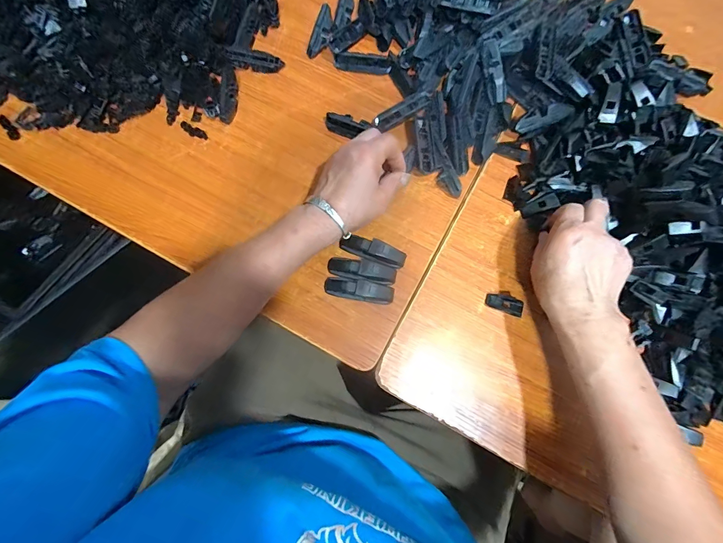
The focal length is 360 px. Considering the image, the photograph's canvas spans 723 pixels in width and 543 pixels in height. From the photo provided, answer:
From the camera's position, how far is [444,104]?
0.450 meters

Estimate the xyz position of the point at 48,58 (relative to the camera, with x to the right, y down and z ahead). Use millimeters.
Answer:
(-371, -252, 423)

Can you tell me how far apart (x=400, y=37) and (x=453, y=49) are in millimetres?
77

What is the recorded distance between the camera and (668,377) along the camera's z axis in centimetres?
38.6

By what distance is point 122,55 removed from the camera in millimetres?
423

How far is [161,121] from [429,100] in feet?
1.102

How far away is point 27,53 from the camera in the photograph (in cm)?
43.4

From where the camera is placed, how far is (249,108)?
1.500ft

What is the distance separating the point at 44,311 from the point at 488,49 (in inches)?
34.34

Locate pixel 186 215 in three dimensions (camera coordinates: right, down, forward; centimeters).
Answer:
(-20.8, -6.6, 42.3)

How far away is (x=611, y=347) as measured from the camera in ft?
0.992

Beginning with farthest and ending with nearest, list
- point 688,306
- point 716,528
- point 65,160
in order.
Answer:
point 65,160 → point 688,306 → point 716,528

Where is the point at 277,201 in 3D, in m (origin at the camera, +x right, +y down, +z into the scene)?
(-0.101, -0.084, 0.430)

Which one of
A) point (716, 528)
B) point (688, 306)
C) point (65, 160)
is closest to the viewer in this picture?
point (716, 528)

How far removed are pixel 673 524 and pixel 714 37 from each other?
63.6 centimetres

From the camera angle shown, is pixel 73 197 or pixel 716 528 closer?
pixel 716 528

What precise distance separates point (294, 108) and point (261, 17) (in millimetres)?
144

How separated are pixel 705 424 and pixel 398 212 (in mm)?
404

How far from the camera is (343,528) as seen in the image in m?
0.248

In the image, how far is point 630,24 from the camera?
47.5 cm

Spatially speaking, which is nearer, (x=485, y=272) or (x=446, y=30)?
(x=485, y=272)

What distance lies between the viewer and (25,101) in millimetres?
446

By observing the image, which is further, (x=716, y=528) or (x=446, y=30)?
(x=446, y=30)
